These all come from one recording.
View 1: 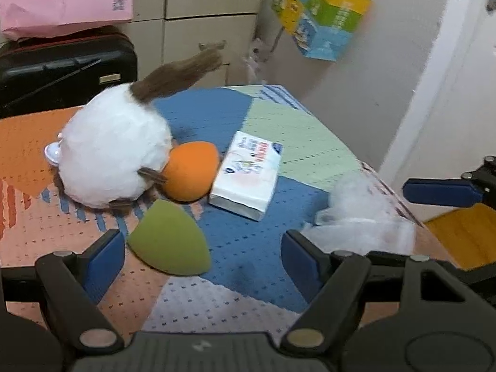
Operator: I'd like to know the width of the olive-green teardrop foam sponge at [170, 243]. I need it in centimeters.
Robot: 5.2
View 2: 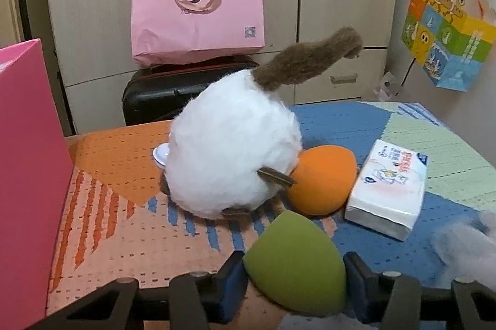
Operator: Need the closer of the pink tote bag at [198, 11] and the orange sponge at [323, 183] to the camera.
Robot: orange sponge
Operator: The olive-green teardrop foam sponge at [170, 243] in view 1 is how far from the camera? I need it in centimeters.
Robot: 20.0
